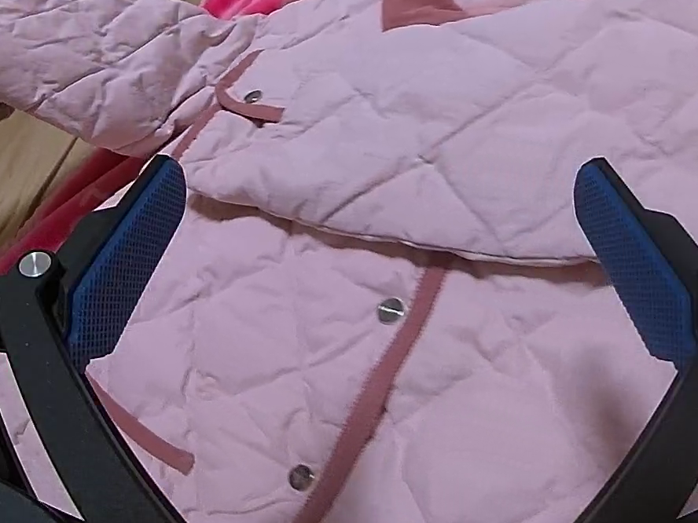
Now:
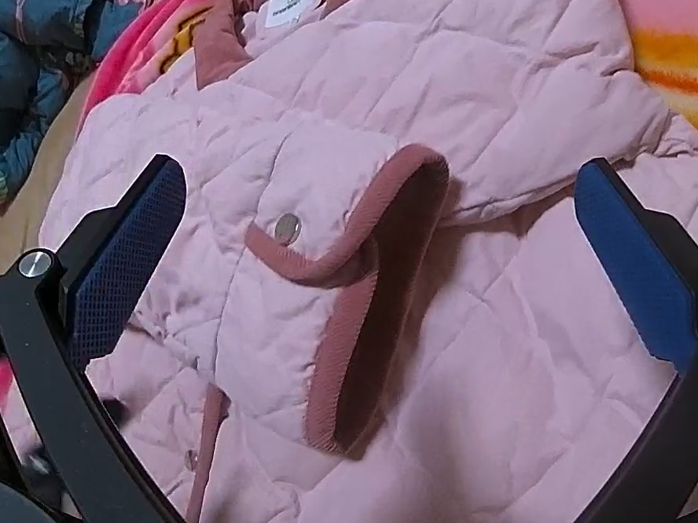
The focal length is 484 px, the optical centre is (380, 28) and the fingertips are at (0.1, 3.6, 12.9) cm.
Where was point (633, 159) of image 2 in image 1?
out of view
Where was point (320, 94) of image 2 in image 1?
[588, 80]
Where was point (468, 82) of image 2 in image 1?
out of view
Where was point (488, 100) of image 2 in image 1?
out of view
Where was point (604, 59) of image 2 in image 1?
out of view
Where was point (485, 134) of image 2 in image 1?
out of view
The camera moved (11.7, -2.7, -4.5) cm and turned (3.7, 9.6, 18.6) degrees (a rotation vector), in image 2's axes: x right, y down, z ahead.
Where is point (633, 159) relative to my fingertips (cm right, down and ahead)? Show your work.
Same point in image 1: out of view, so can't triangulate
Depth ~ 18.4 cm
Right of the camera ~ 11.0 cm
Down from the camera ~ 5.7 cm
From the fingertips = (right, down, depth) - fingertips = (11.0, 5.7, 18.4) - (0.1, 3.6, 12.9) = (10.9, 2.1, 5.5) cm
Between the fingers? no
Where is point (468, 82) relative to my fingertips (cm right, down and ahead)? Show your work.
Same point in image 1: out of view, so can't triangulate
Depth ~ 24.1 cm
Right of the camera = (x - centre x) * depth / focal length = (468 - 380) * 24.1 / 484 = 4.4 cm
Down from the camera = (y - centre y) * depth / focal length = (82 - 28) * 24.1 / 484 = 2.7 cm
From the fingertips = (right, down, depth) - fingertips = (4.4, 2.7, 24.1) - (0.1, 3.6, 12.9) = (4.3, -0.9, 11.2) cm
Between the fingers? no
